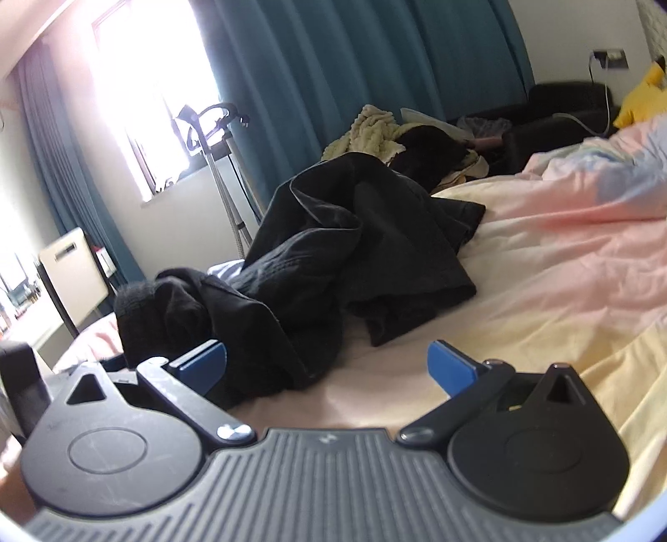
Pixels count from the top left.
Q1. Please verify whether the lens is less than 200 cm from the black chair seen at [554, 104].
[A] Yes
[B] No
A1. [A] Yes

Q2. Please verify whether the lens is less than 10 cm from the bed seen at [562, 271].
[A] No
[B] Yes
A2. [A] No

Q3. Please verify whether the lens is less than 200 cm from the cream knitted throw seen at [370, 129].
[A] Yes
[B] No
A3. [A] Yes

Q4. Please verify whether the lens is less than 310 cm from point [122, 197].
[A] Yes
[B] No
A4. [A] Yes

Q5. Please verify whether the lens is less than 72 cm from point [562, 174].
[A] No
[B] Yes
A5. [B] Yes

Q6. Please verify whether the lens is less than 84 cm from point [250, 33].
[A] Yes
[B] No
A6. [B] No

